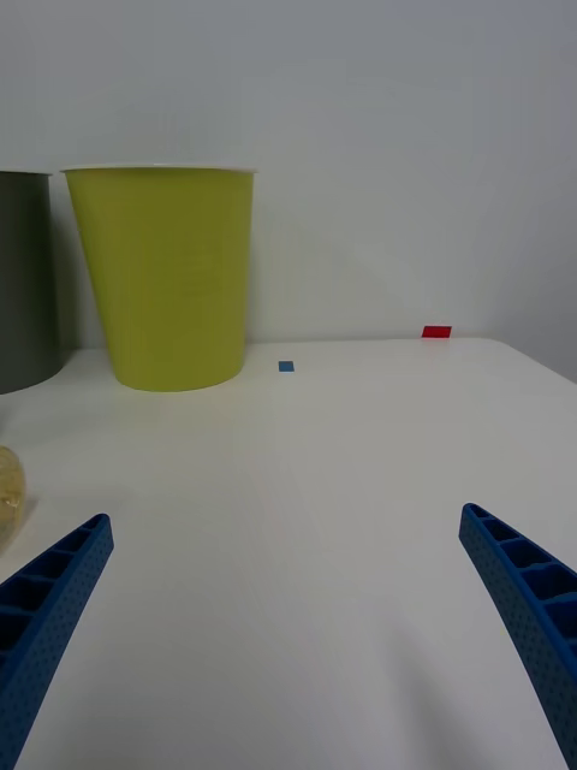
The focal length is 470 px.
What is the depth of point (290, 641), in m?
0.234
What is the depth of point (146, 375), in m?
0.523
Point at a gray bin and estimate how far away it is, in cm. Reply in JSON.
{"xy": [29, 327], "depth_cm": 52.4}
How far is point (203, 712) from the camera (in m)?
0.202
